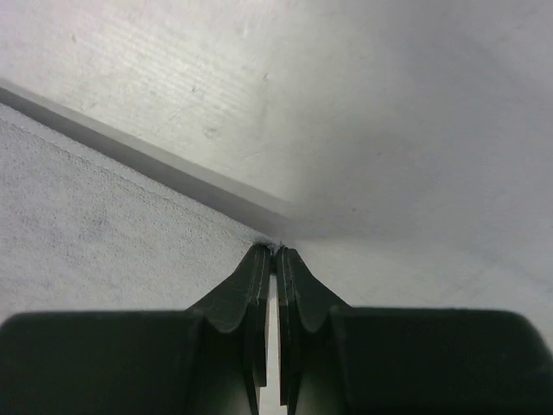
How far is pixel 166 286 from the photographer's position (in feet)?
0.587

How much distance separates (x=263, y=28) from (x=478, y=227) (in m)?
0.119

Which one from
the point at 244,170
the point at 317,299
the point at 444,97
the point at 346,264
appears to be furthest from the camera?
the point at 346,264

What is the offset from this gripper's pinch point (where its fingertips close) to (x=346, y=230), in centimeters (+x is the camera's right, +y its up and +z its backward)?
(3.5, 0.8, -0.5)

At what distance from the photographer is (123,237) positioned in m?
0.158

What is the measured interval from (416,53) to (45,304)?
23.0cm

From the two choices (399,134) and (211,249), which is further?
(211,249)

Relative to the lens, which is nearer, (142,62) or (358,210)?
(142,62)

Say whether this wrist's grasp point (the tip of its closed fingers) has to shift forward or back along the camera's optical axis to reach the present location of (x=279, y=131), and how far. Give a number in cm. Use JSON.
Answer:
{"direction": "back", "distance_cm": 2.1}

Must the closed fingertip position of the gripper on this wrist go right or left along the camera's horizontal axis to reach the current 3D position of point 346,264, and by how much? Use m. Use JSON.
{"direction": "right", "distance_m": 0.038}

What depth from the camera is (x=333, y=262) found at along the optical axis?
0.167 metres

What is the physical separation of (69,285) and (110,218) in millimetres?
64

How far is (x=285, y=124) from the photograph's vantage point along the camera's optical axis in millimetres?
127

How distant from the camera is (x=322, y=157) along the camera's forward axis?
13.3 cm

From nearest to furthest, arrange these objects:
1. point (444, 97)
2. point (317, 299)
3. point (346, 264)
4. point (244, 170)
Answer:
point (317, 299)
point (444, 97)
point (244, 170)
point (346, 264)

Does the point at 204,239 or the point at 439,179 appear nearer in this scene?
the point at 439,179

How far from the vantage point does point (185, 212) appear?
0.146 metres

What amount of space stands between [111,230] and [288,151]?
0.296 ft

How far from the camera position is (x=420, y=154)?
0.420 feet

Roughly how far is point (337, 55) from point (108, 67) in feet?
0.263

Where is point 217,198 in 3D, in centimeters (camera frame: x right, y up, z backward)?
(-2.5, 0.4, -15.0)

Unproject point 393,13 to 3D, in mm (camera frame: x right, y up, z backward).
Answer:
(36, 58, -101)

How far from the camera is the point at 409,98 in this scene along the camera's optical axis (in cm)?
11.6

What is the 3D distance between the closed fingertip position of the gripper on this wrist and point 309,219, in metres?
0.023

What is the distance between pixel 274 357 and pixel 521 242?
0.153 m

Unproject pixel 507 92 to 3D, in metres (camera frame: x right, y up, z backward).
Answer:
(0.077, 0.038, -0.112)

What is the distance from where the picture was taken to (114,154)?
14.1cm
